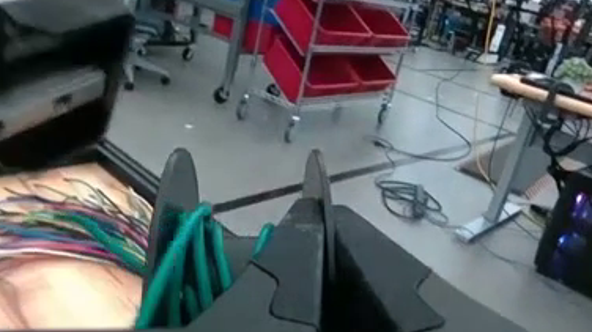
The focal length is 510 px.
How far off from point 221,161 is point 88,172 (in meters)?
2.051

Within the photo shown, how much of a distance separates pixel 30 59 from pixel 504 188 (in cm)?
275.5

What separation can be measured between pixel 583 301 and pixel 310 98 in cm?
177.0

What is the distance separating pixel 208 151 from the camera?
272.9 cm

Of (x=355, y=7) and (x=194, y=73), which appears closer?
(x=355, y=7)

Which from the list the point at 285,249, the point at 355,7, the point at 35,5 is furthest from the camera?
the point at 355,7

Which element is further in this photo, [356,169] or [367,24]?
[367,24]

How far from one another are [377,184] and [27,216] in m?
2.431

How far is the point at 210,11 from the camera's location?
372.5cm

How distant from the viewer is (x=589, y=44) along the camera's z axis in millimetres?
2194

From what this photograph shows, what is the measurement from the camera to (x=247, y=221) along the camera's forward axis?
2160 millimetres

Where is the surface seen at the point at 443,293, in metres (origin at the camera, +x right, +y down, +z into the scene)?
(0.019, 0.017, 0.069)

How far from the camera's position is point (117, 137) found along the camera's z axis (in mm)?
2642

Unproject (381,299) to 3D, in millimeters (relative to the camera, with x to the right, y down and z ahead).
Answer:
(11, 17, 68)

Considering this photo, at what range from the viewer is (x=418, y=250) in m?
2.234

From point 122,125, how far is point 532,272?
218.7cm

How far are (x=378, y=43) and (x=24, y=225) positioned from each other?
3178 millimetres

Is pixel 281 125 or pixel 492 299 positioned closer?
pixel 492 299

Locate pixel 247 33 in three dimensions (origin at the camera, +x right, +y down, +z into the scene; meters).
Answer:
(-0.332, -0.903, 3.421)

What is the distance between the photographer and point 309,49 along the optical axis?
116.92 inches

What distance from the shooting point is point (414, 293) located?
69mm

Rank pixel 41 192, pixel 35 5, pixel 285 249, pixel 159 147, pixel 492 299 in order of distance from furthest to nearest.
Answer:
1. pixel 159 147
2. pixel 492 299
3. pixel 41 192
4. pixel 35 5
5. pixel 285 249

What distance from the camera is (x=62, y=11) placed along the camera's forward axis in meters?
0.118
